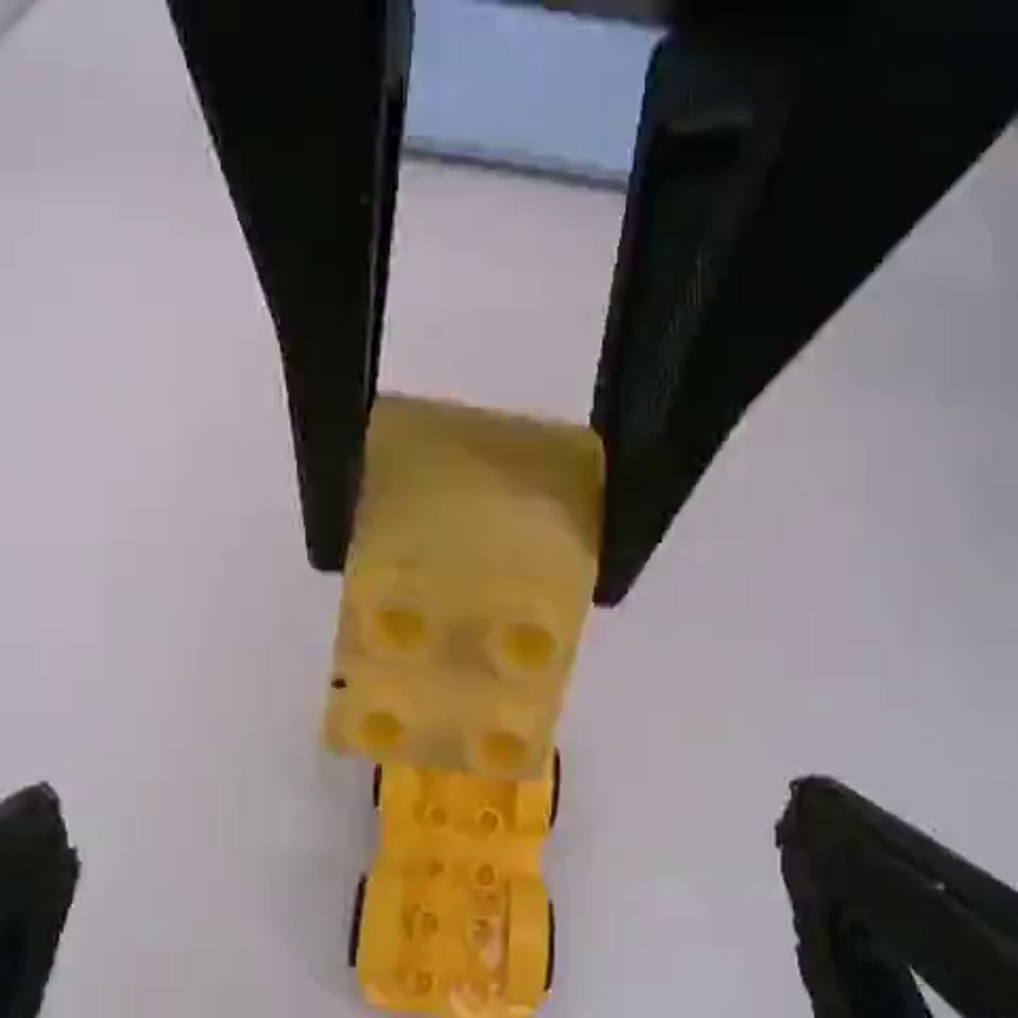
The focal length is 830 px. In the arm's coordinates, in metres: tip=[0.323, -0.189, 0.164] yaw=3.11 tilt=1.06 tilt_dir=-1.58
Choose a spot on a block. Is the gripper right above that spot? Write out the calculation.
Block: pixel (476, 541)
Where the gripper would land: (453, 977)
Offset right in the picture ≈ 0.006 m
Offset up in the picture ≈ 0.029 m
Picture right, in the arm's axes = (cos(yaw), sin(yaw)) = (cos(3.11), sin(3.11)) = (-1.000, 0.032)
Picture up, in the arm's axes = (-sin(yaw), cos(yaw)) = (-0.032, -1.000)
Move = offset right * picture right + offset up * picture up = 0.006 * (-1.000, 0.032) + 0.029 * (-0.032, -1.000) = (-0.007, -0.029) m
New position = tip + move = (0.323, -0.189) + (-0.007, -0.029) = (0.316, -0.218) m
Distance to move = sqrt((-0.007)^2 + (-0.029)^2) = 0.030 m
Lined up (within 0.02 m)? 0.030 >= 0.02, so no
